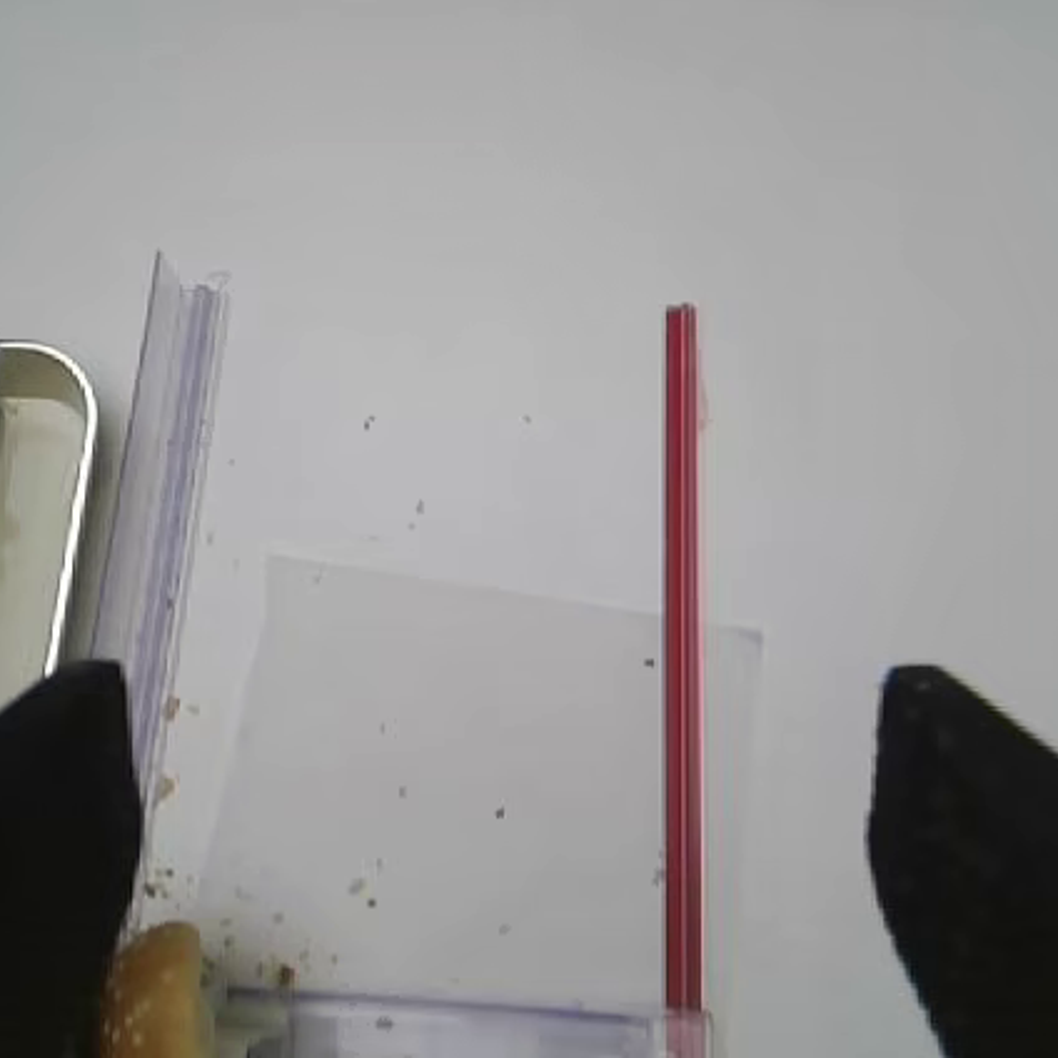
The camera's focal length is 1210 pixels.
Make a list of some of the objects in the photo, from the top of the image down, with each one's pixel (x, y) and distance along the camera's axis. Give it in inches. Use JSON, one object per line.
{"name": "clear plastic strip", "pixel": [148, 557], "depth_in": 15.5}
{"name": "red stick", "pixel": [682, 694], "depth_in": 14.4}
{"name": "white paper sheet", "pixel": [430, 787], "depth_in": 14.3}

